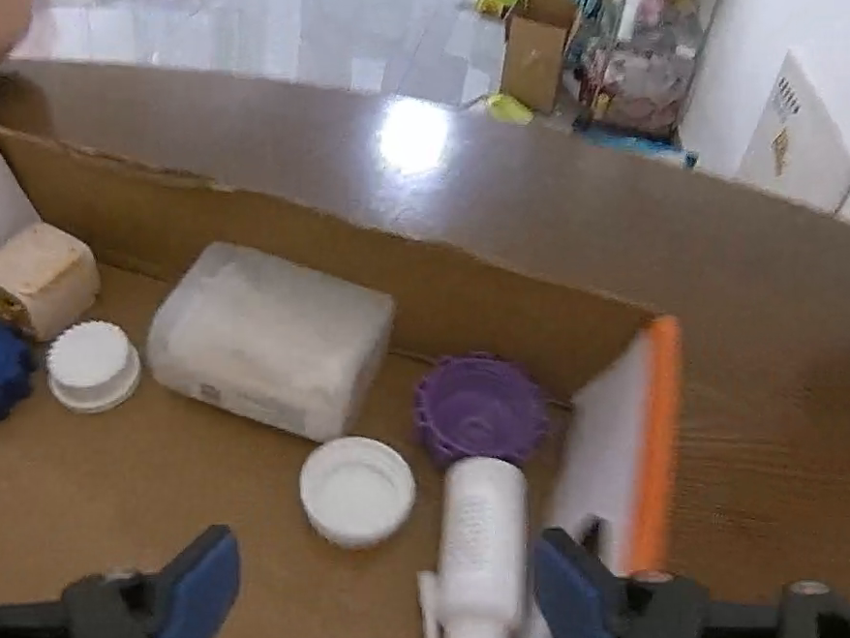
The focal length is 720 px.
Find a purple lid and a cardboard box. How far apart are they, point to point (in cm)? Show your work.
Purple lid: at (479, 405), depth ≈ 28.3 cm
Cardboard box: at (538, 28), depth ≈ 178.0 cm
Difference across the image ≈ 102.2 cm
Depth difference = 178.0 - 28.3 = 149.7 cm
Straight-line distance = √(difference across the image² + depth difference²) = √(102.2² + 149.7²) = 181.3 cm
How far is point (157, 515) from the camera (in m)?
0.261
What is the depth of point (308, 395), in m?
0.263
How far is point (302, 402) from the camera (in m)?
0.264
